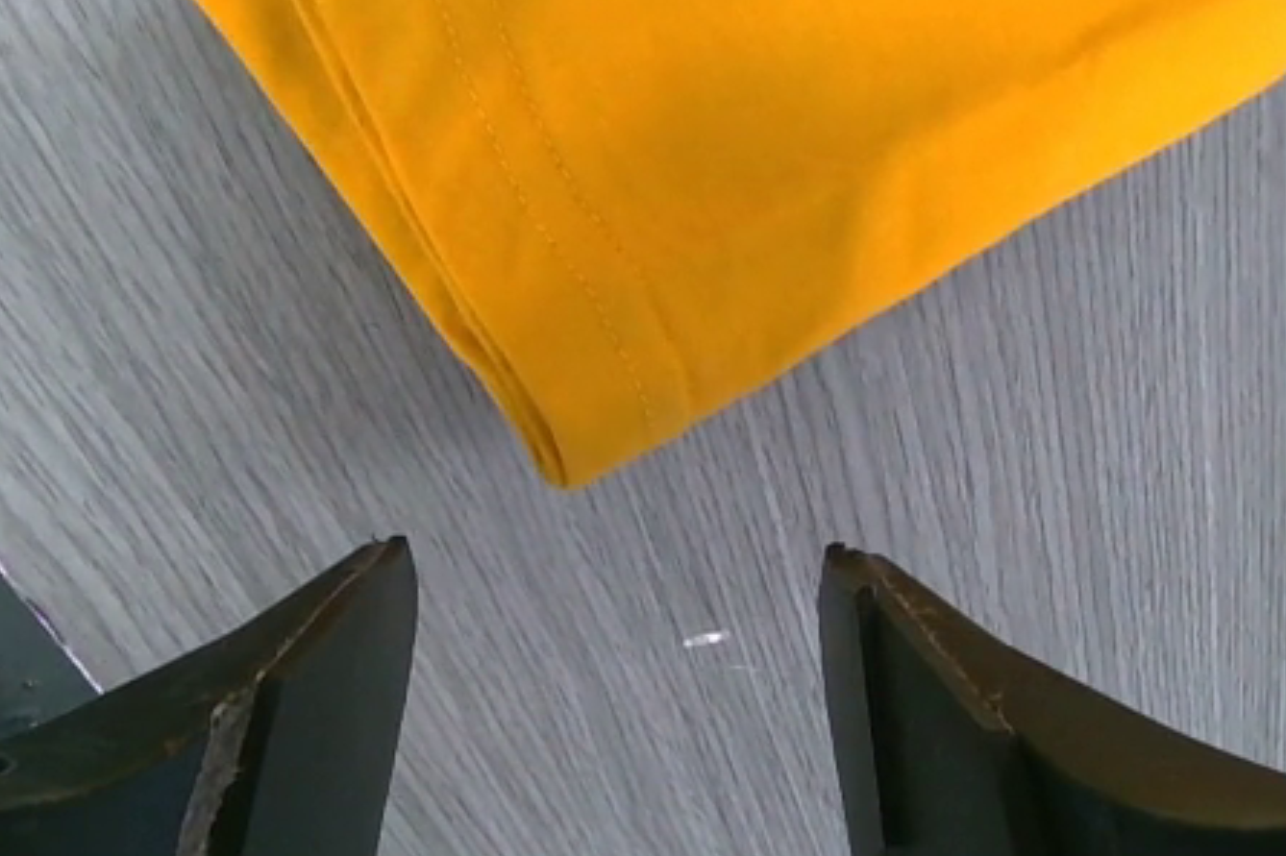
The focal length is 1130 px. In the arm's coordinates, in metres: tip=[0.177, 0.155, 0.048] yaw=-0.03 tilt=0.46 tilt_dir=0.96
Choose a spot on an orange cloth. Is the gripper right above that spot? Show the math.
Orange cloth: at (673, 50)
Where the gripper would land: (564, 443)
Error right in the picture ≈ 0.014 m
Error up in the picture ≈ 0.061 m
Picture right, in the arm's axes = (cos(yaw), sin(yaw)) = (cos(-0.03), sin(-0.03)) = (1.000, -0.030)
Picture up, in the arm's axes = (-sin(yaw), cos(yaw)) = (0.030, 1.000)
Move = error right × picture right + error up × picture up = 0.014 × (1.000, -0.030) + 0.061 × (0.030, 1.000) = (0.016, 0.061) m
New position = tip + move = (0.177, 0.155) + (0.016, 0.061) = (0.193, 0.216) m
Distance to move = √(0.016² + 0.061²) = 0.063 m
Lined up (within 0.02 m)? 0.063 ≥ 0.02, so no
